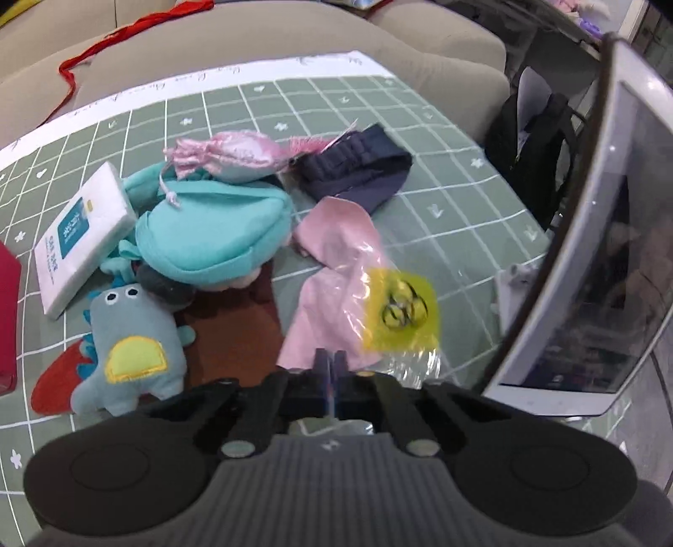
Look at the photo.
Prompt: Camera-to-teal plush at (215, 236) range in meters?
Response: 0.154 m

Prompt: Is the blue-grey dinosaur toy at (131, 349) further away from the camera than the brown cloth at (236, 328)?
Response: No

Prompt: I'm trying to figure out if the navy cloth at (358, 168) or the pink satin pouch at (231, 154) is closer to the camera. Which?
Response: The pink satin pouch

